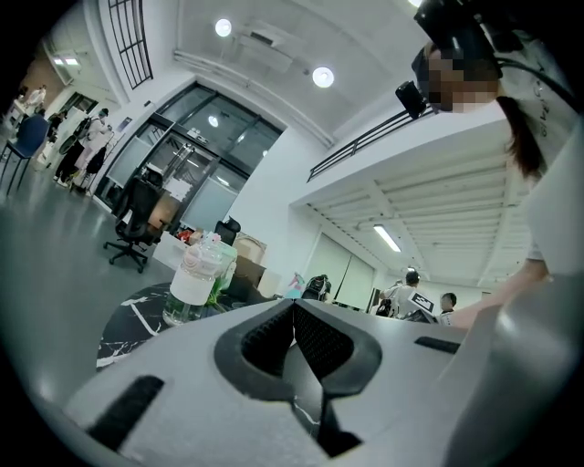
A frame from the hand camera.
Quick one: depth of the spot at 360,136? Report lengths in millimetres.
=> approx. 2299 millimetres
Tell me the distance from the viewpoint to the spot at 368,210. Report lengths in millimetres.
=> approx. 2664 millimetres
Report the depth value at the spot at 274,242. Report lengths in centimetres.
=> approx. 324.6 centimetres
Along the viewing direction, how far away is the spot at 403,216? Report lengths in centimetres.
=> approx. 229.5 centimetres
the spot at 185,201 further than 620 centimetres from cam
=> no
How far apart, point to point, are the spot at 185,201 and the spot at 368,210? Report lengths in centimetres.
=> approx. 402.3 centimetres
